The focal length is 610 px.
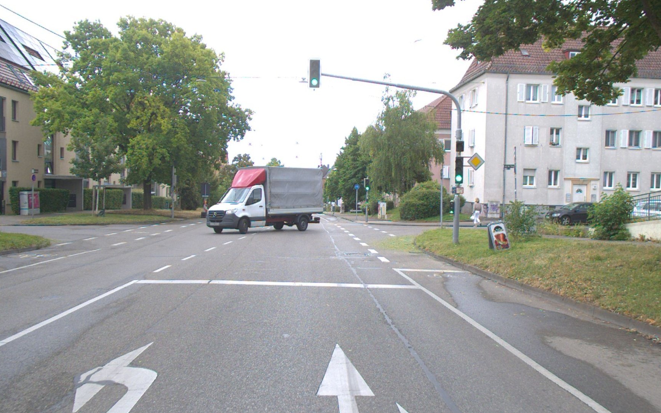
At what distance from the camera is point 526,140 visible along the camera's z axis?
44212 mm

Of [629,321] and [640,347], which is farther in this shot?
[629,321]

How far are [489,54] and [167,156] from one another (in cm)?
3781

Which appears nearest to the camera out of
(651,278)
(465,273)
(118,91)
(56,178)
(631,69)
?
(651,278)

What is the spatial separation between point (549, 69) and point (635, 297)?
6717 millimetres

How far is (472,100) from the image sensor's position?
4776 cm

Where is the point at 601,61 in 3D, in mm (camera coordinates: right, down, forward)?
(6008, -3055, 13620)

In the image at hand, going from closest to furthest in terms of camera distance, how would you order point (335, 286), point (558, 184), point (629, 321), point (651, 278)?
point (629, 321), point (651, 278), point (335, 286), point (558, 184)

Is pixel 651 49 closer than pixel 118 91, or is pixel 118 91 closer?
pixel 651 49

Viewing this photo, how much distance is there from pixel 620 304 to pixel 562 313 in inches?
34.2

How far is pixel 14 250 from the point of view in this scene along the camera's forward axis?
725 inches

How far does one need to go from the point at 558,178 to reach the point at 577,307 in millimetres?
37104

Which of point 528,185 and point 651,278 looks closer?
point 651,278

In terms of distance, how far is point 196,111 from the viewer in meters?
46.8

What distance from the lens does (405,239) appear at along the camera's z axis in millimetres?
26891

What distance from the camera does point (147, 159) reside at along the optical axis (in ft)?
139

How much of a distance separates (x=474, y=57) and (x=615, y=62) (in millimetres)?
4259

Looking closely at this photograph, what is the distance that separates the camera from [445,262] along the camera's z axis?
60.0ft

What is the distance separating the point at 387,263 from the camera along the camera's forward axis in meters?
17.3

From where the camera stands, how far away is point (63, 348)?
6674 mm

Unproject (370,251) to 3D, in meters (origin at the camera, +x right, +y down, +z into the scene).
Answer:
(1.34, 1.46, 20.89)

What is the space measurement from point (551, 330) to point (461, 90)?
147 ft

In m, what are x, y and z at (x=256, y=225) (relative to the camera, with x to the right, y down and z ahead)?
(-3.63, 0.89, 30.01)
